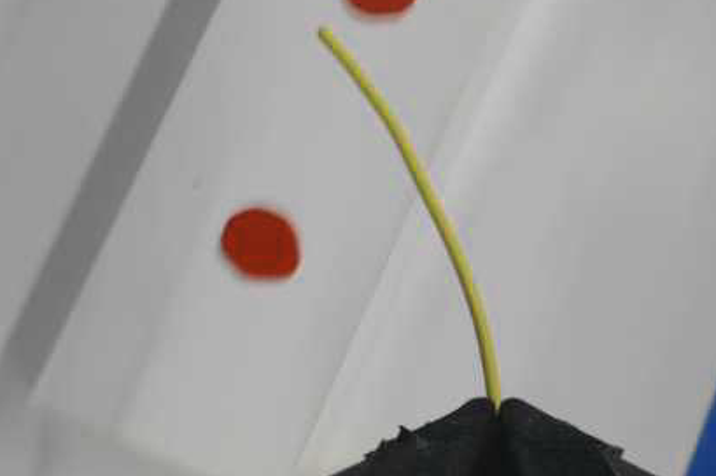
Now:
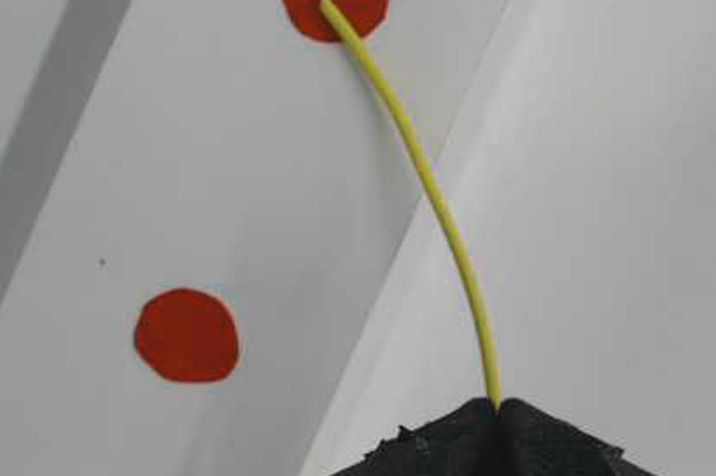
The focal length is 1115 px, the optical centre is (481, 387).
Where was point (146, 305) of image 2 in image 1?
[228, 220]
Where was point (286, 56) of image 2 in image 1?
[338, 35]
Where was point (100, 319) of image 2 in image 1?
[193, 230]
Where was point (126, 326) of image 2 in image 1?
[214, 236]
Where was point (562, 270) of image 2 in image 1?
[548, 214]
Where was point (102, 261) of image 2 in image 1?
[196, 186]
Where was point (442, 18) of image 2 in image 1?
[455, 10]
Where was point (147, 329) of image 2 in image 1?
[229, 240]
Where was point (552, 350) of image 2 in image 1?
[542, 278]
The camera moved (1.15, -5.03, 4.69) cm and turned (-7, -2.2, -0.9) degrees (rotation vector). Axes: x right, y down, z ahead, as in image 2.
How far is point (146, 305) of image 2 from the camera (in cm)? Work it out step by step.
Match in image 1: (228, 220)
Lens distortion: small
With the camera's turn undone = (228, 220) rotated by (7, 2.2, 0.9) degrees = (270, 76)
Parallax in y = 76 - 305 = -229 px
Pixels from centre = 76 - 387 = -311 px
Depth = (focal length * move down - pixels from centre * move ahead) / parallax = (1115 * (-5.03) - (-311) * 4.69) / (-229) = (-5608.45 - (-1458.59)) / (-229) = -4149.86 / (-229) = 18.1 cm
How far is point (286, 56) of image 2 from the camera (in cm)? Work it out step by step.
Match in image 1: (338, 35)
Lens distortion: small
With the camera's turn undone = (338, 35) rotated by (7, 2.2, 0.9) degrees = (382, -122)
Parallax in y = -122 - 56 = -178 px
Pixels from centre = -122 - 387 = -509 px
Depth = (focal length * move down - pixels from centre * move ahead) / parallax = (1115 * (-5.03) - (-509) * 4.69) / (-178) = (-5608.45 - (-2387.21)) / (-178) = -3221.24 / (-178) = 18.1 cm
